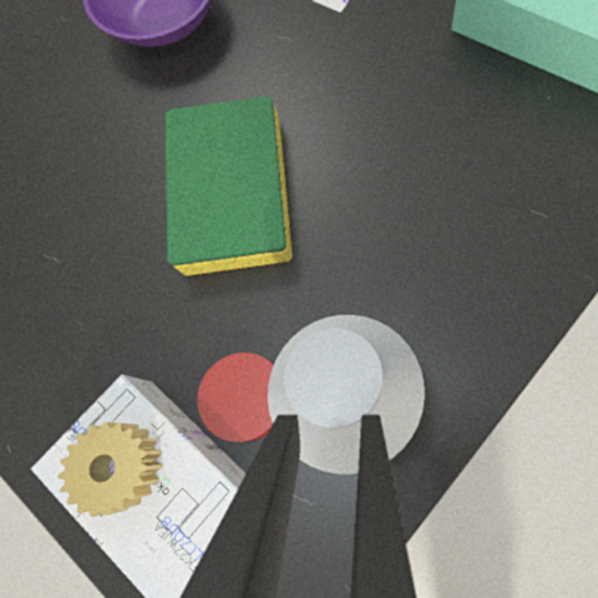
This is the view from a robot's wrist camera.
how far should the hand go to the side and up or down to be in front of the gear
Use mm. Format: JSON Positive means right and down.
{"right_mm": -129, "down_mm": 114}
Sideways adjustment for the box seen at (173, 503) in mm? Format: JSON Use signs: + is right.
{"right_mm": -93}
With depth held fixed, what translation aligns the gripper with the block seen at (574, 36) in mm? Format: JSON Count right and down as positive.
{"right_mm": 137, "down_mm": -82}
Which way should you move, and how far in each direction, so you point directly at the bowl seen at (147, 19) in mm? Format: JSON Use signs: + is right and down.
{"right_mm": -171, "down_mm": -97}
Tell me the along-axis distance from the gripper's tips to the cap. Use mm. Format: JSON
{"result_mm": 150}
